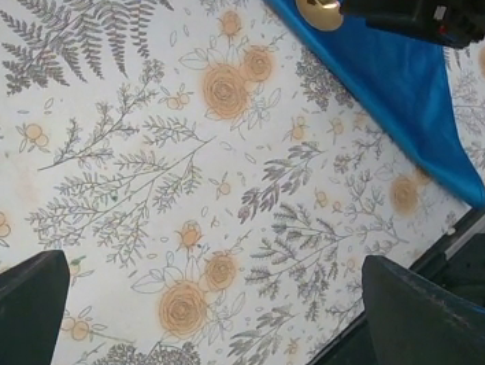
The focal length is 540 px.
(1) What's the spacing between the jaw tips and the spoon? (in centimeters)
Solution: That's about 37.6 centimeters.
